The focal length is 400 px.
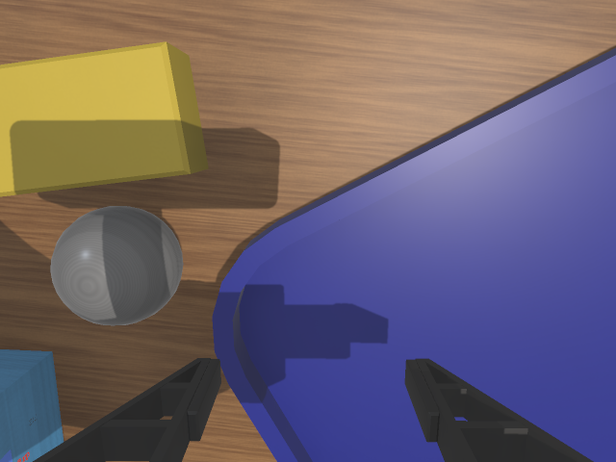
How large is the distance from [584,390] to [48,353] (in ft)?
0.706

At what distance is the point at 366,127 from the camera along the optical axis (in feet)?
0.467

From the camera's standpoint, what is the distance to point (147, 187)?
15.0cm

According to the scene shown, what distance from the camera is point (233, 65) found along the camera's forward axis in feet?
0.456

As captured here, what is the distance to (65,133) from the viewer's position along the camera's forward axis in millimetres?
123

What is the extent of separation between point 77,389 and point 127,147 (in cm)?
11.2

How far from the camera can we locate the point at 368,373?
0.161 m

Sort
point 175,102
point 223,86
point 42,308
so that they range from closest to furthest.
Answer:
point 175,102, point 223,86, point 42,308

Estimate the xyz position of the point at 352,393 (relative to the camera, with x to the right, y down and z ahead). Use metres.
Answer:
(0.018, 0.066, 0.163)

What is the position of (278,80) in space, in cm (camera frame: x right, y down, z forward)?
(-1.0, -5.2, 14.0)

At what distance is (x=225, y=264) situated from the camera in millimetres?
156

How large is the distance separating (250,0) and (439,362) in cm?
14.9

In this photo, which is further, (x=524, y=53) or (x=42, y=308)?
(x=42, y=308)

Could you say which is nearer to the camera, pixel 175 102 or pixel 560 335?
pixel 175 102

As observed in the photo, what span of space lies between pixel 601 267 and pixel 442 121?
80mm

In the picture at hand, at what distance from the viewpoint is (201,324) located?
0.531 feet

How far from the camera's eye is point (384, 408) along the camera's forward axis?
0.540 feet
